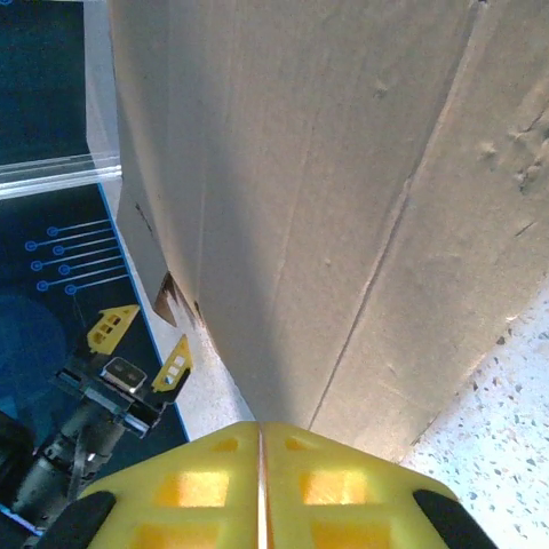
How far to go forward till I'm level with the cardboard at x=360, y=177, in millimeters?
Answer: 112mm
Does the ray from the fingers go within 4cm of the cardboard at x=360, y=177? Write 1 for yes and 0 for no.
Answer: 0
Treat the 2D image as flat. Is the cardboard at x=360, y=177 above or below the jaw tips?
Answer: above
